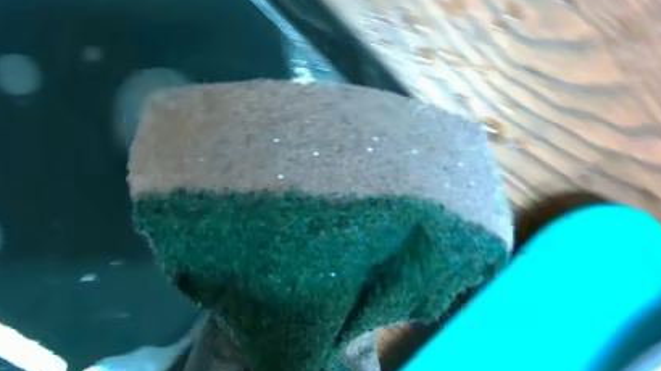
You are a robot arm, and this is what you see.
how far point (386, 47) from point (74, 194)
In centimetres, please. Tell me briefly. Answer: Close to 13.8 cm.
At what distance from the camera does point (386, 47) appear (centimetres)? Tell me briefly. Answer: 22.1 cm, roughly.
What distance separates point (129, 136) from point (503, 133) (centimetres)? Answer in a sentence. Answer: The distance is about 16.2 cm.
